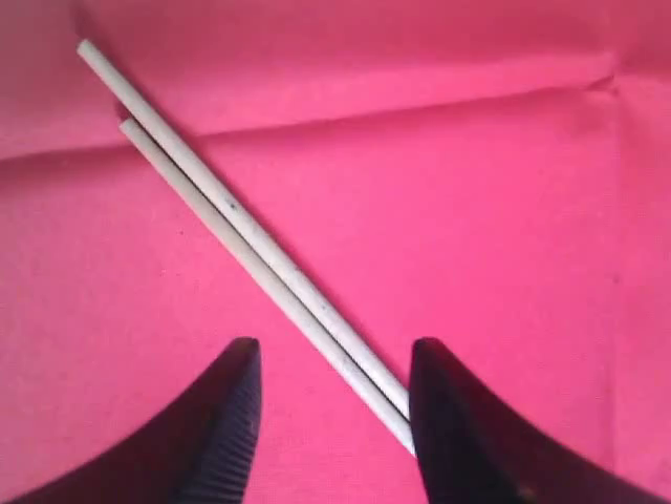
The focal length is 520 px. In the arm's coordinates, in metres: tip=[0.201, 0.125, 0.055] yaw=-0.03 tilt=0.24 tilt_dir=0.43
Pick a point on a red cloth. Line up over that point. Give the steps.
Red cloth: at (457, 160)
Where the gripper would land: (295, 285)
Error right in the picture ≈ 0.060 m
Error up in the picture ≈ 0.042 m
Picture right, in the arm's axes = (cos(yaw), sin(yaw)) = (cos(-0.03), sin(-0.03)) = (1.000, -0.030)
Picture up, in the arm's axes = (-sin(yaw), cos(yaw)) = (0.030, 1.000)
Move = error right × picture right + error up × picture up = 0.060 × (1.000, -0.030) + 0.042 × (0.030, 1.000) = (0.061, 0.040) m
New position = tip + move = (0.201, 0.125) + (0.061, 0.040) = (0.262, 0.165) m
Length of the move = √(0.061² + 0.040²) = 0.073 m
Lined up before moving (within 0.02 m)? 0.073 ≥ 0.02, so no
